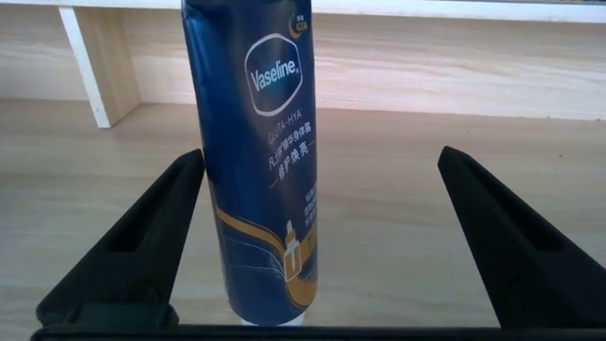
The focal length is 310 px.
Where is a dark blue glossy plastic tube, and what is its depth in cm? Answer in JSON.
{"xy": [249, 39], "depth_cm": 8.9}
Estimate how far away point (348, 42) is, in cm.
41.8
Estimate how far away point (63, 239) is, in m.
0.241
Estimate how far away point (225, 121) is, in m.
0.097
